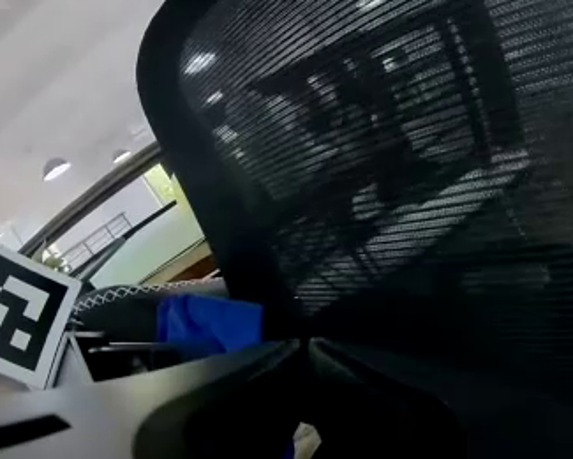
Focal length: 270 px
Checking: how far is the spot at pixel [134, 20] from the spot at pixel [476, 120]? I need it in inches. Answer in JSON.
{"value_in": 196.0}

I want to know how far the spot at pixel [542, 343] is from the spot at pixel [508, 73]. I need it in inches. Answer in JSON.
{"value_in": 6.5}

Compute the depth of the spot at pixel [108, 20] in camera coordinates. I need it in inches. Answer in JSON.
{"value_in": 111.5}

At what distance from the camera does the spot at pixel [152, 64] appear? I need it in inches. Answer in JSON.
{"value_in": 8.5}

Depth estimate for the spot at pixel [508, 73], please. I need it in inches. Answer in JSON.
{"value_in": 3.6}

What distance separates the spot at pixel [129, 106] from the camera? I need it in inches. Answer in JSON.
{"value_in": 197.9}

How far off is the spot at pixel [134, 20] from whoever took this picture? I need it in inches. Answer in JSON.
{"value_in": 123.4}

